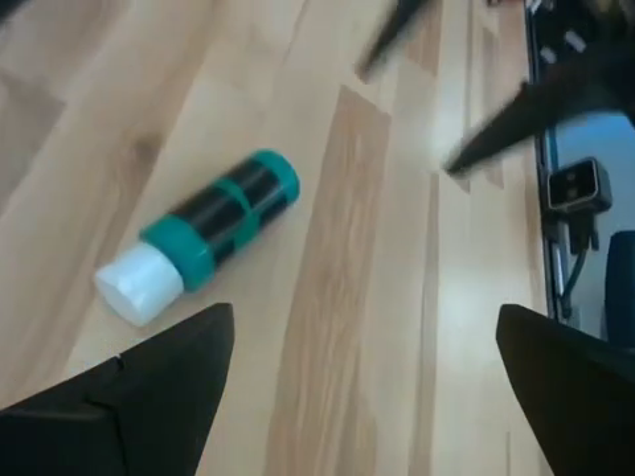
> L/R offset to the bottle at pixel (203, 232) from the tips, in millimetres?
left by 66 millimetres
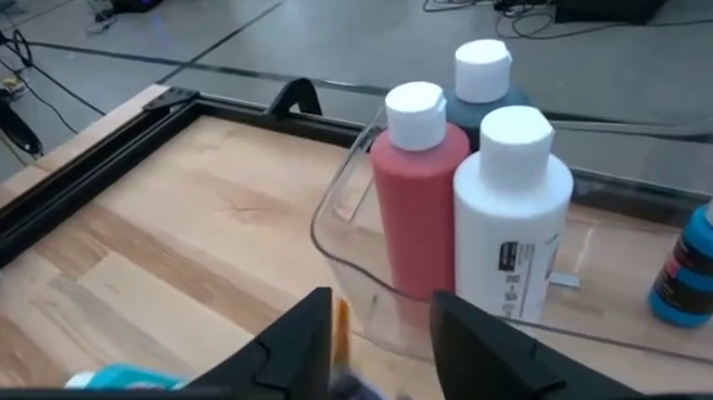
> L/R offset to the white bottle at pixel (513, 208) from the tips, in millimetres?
right by 59 millimetres
